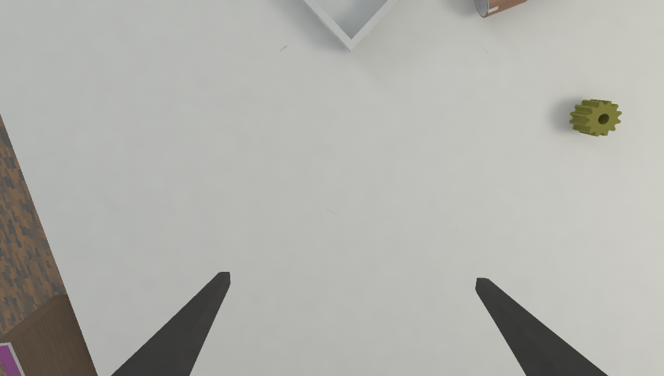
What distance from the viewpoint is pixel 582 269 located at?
303mm

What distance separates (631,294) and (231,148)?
34.7 cm

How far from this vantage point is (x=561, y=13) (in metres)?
0.246

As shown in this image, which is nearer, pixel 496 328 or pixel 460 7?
pixel 460 7

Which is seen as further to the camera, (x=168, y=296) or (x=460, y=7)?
(x=168, y=296)

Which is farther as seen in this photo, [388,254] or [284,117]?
[388,254]

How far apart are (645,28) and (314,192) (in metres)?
0.253

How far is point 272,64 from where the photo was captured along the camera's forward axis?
0.840 feet

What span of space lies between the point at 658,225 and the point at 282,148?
300 mm

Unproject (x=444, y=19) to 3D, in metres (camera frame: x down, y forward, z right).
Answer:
(-0.112, 0.248, 0.075)

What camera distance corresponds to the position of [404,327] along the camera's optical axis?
12.56 inches

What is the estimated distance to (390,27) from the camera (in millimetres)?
249

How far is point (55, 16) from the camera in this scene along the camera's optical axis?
0.247 m

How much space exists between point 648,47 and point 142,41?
1.132 ft

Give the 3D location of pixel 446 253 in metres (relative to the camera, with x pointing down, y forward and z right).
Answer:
(0.053, 0.298, 0.092)

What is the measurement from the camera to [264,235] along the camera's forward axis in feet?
0.964

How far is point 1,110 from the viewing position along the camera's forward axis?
0.870 ft
